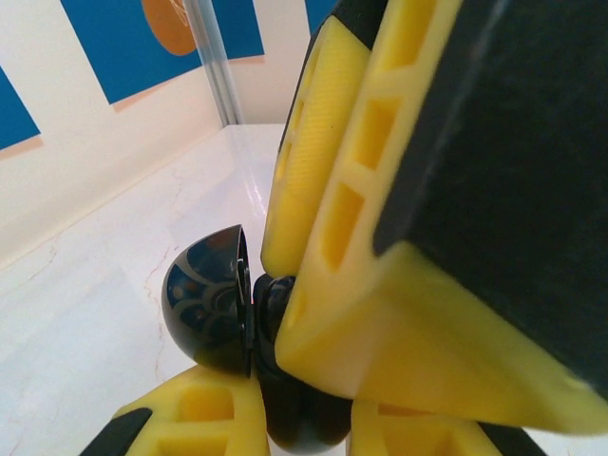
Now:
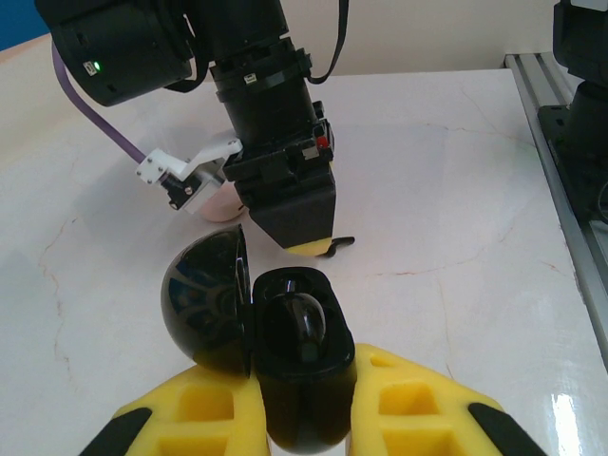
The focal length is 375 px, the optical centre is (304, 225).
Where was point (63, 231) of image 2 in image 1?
[165, 257]
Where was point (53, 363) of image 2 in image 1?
[154, 384]
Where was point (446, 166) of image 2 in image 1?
hidden
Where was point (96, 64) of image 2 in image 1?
moved
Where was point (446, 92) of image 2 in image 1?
hidden
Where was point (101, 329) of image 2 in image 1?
hidden
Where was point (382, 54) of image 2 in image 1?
hidden
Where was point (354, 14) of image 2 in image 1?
hidden
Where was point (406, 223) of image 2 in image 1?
hidden
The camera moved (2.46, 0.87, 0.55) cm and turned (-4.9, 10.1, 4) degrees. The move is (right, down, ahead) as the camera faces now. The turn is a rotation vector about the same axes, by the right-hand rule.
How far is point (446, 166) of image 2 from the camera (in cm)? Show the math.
In image 1: hidden, so can't triangulate
Depth by eye ≈ 38.7 cm
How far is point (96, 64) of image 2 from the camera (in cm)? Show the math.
In image 1: it moved, so can't triangulate
Depth by eye ≈ 20.5 cm
